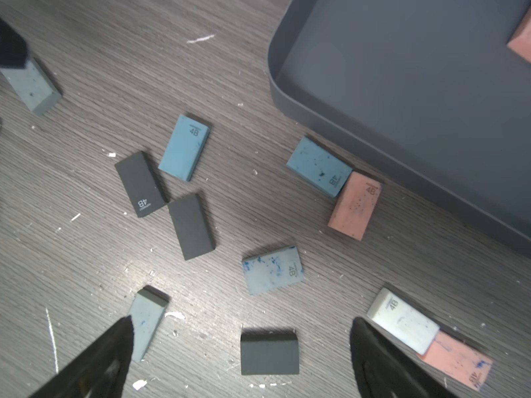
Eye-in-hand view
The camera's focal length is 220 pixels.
**Which way should the camera pan to push the box at pixel [421, 103] out of the frame as quickly as possible: left or right?
Options: right | left**
left

**Rotating the picture 90 degrees counterclockwise, which would sit farther right, the black eraser at pixel [270, 354] or the blue eraser at pixel [318, 165]?
Options: the black eraser | the blue eraser**
the black eraser

**Would pulling the box at pixel [421, 103] to the left bring it closer to the centre of the photo?
Options: no | yes**
yes

